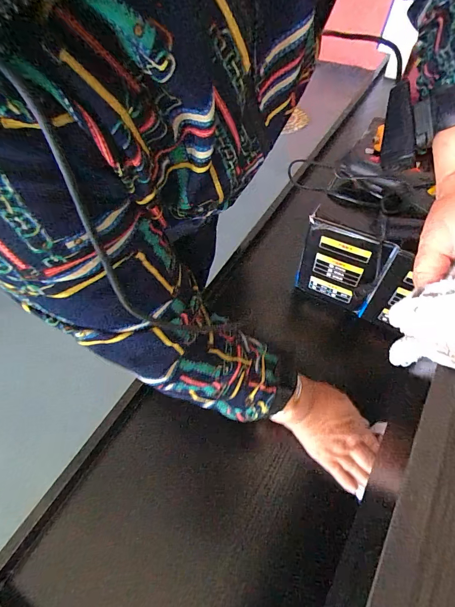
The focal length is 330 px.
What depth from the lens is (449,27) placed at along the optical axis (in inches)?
9.57

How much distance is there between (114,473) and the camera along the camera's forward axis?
1.497 ft

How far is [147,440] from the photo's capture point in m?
0.485

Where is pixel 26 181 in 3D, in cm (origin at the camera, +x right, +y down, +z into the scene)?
(-8.9, -5.4, 14.5)

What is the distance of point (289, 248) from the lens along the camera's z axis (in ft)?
2.153

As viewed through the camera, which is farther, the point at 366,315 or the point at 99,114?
the point at 366,315

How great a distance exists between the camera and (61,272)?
18.5 cm

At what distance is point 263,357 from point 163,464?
9.65 inches

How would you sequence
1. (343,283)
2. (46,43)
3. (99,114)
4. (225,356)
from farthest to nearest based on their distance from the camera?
(343,283)
(225,356)
(99,114)
(46,43)

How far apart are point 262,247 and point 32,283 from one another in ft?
1.689

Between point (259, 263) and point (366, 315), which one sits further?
point (259, 263)

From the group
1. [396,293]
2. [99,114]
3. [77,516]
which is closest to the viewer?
[99,114]

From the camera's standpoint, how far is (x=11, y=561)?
379mm

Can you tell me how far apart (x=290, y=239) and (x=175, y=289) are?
0.439 metres

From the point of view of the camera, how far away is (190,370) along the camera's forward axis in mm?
316

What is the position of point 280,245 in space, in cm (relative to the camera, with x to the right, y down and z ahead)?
(10.6, -11.6, 65.8)

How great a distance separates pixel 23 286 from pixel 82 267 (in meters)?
0.035

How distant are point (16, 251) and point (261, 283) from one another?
0.515m

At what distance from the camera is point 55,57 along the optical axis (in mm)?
125

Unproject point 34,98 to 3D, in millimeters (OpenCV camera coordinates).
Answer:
(-73, -78, 126)

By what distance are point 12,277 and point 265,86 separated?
0.661 feet

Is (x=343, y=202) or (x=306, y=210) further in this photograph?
(x=306, y=210)

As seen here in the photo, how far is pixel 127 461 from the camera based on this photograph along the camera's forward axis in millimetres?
467
